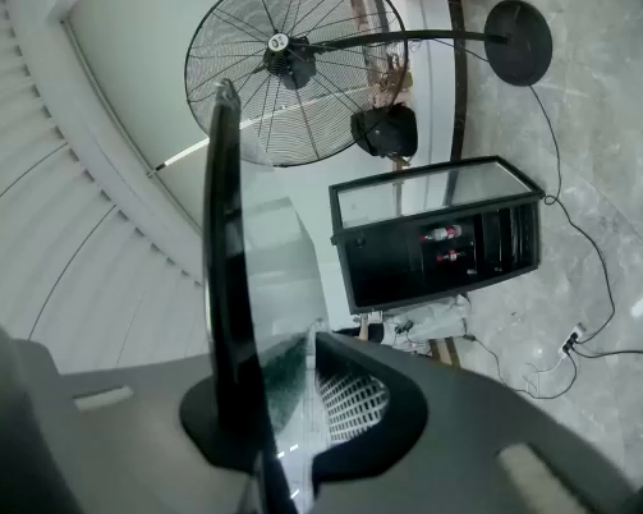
the surface at 320,246 camera distance ... 2.2 m
the surface at 402,119 z-depth ... 1.0 m
distance from camera to the surface at 196,179 ... 1.4 m
the surface at 480,175 range from camera ... 0.8 m
dist the surface at 450,316 to the surface at 402,119 ... 1.7 m
3D dist the surface at 152,177 to the surface at 196,179 ... 0.5 m
